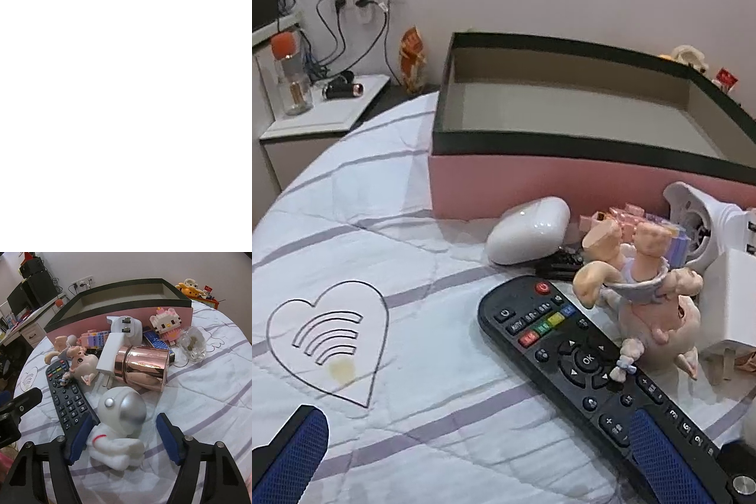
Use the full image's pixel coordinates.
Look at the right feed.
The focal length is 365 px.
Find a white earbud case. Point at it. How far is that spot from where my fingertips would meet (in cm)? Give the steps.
Where the fingertips would meet: pixel (475, 397), depth ≈ 13.1 cm
White earbud case: pixel (529, 228), depth ≈ 17.8 cm
Ahead = object depth - fingertip depth = 17.8 - 13.1 = 4.7 cm
Right of the fingertips ≈ 2.7 cm
Down from the fingertips ≈ -7.2 cm
Total distance = √(ahead² + right² + down²) = √(4.7² + 2.7² + (-7.2)²) = 9.0 cm
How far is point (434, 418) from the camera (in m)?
0.144
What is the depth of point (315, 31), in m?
0.870
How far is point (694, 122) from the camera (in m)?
0.317
